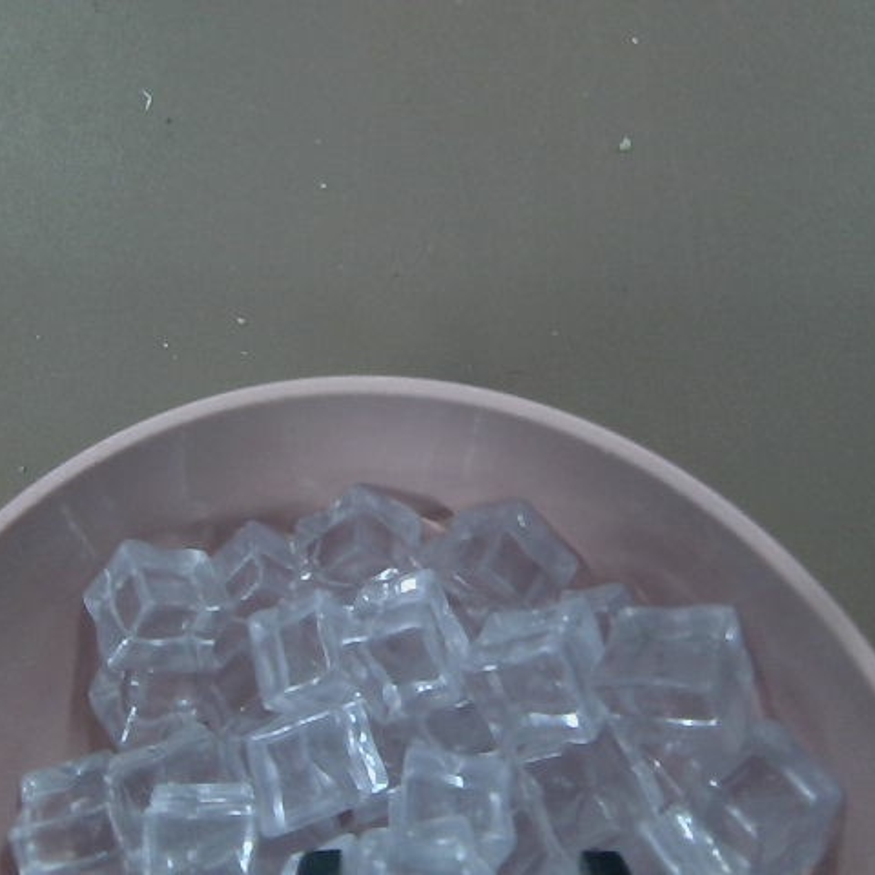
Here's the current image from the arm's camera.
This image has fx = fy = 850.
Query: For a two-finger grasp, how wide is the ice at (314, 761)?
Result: 27 mm
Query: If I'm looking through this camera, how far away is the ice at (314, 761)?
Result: 176 mm
